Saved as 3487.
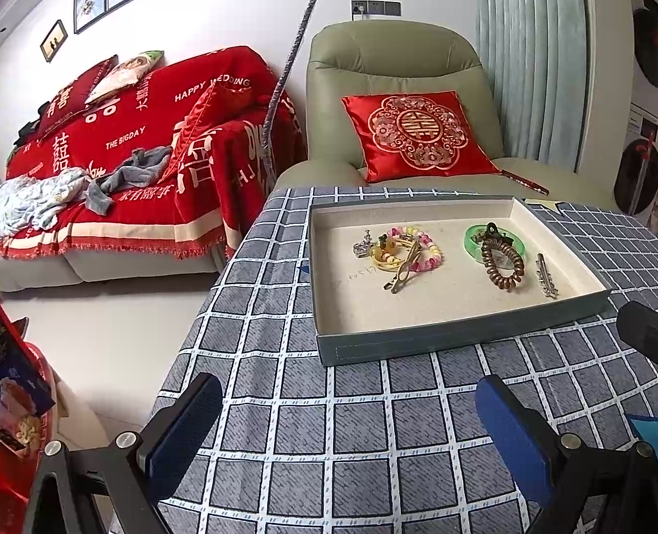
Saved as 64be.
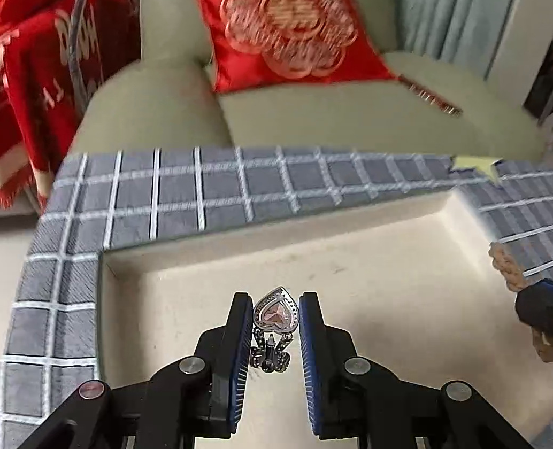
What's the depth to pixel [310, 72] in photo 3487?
100.4 cm
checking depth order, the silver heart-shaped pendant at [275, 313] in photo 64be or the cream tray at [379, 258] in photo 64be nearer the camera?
the silver heart-shaped pendant
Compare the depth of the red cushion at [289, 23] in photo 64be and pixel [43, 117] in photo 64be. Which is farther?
the red cushion at [289, 23] in photo 64be
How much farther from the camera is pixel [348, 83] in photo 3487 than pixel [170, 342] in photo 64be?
79.1 cm
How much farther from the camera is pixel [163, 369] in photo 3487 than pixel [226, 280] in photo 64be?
66.8 cm
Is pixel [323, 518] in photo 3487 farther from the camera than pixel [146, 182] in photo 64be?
no
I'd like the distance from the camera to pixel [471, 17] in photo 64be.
69.0 cm
